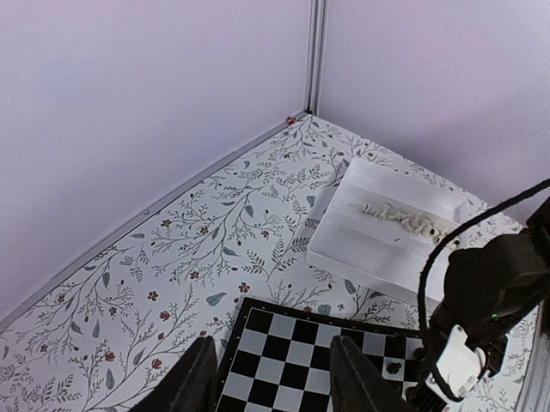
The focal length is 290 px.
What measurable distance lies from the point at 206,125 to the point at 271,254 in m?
0.30

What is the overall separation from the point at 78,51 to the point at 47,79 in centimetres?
5.8

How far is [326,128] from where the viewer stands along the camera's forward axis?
0.73 meters

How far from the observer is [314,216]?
20.68 inches

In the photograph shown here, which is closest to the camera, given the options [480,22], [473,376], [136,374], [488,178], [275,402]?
[473,376]

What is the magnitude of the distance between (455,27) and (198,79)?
53.7 centimetres

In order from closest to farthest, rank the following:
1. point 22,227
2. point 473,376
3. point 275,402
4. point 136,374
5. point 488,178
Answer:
1. point 473,376
2. point 275,402
3. point 136,374
4. point 22,227
5. point 488,178

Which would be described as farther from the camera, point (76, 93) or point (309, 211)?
point (309, 211)

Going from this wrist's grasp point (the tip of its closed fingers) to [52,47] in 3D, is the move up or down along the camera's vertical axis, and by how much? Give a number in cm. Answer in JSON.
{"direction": "up", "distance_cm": 25.5}

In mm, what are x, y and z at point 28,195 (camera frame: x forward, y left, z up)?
(341, 372, 10)

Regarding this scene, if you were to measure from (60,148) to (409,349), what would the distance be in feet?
1.90

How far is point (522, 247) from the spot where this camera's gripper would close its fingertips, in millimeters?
192

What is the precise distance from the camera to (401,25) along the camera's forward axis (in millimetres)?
530

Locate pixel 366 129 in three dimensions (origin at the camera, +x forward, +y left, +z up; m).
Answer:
(0.759, -0.258, 0.199)

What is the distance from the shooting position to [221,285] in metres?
0.43

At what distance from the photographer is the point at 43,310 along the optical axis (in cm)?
36.6

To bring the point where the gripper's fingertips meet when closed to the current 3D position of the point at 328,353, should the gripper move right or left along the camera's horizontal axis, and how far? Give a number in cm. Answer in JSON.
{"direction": "right", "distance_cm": 7.2}

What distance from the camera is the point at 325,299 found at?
413 millimetres

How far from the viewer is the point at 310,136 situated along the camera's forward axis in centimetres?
70.7

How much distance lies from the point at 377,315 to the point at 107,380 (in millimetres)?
399

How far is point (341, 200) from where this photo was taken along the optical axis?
55.3cm

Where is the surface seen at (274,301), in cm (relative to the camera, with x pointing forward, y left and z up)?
(41.0, -0.3, -14.5)

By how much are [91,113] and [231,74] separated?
294 mm

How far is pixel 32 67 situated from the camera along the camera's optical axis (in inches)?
10.42

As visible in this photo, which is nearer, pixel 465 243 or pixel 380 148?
pixel 465 243

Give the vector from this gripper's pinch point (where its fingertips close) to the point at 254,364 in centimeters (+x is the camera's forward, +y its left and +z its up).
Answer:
(23.7, 2.2, -15.3)

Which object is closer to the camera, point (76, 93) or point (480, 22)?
point (76, 93)
